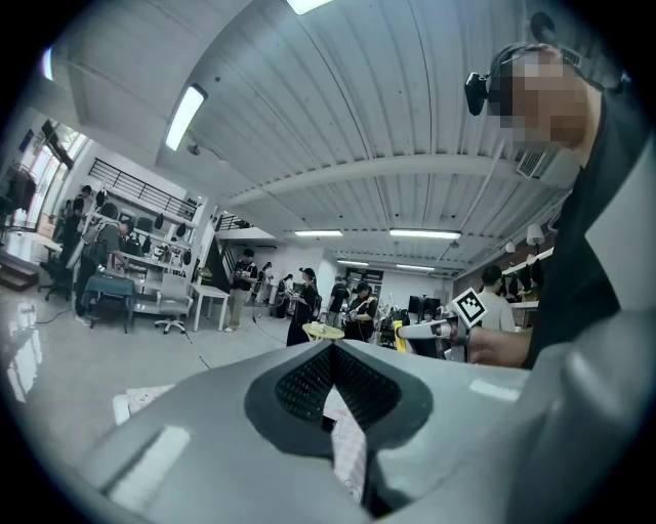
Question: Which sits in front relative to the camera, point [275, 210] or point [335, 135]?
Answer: Point [335, 135]

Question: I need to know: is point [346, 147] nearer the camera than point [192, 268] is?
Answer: Yes

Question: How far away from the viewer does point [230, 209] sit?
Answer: 3.36 m

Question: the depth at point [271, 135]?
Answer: 1.51 m

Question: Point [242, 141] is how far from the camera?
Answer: 1.61 m

